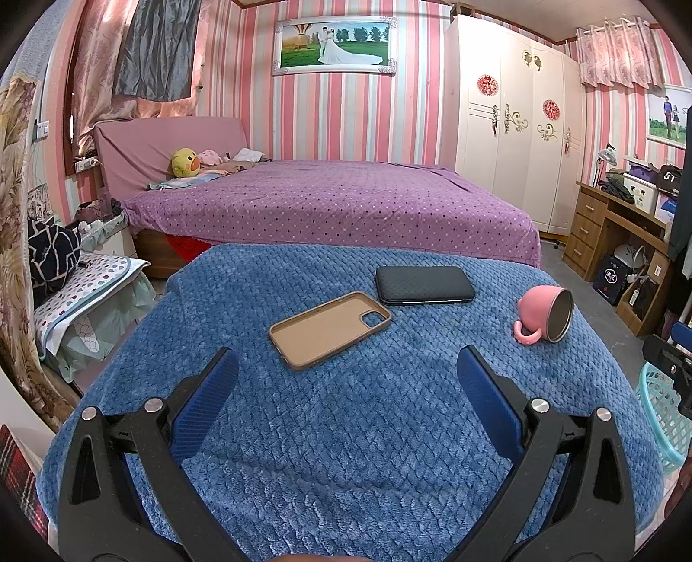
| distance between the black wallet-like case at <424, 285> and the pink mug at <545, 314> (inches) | 7 |
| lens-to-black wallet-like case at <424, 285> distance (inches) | 15 |
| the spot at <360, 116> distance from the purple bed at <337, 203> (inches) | 80 |
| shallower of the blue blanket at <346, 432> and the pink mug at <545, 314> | blue blanket |
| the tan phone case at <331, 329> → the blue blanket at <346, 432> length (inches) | 6 |
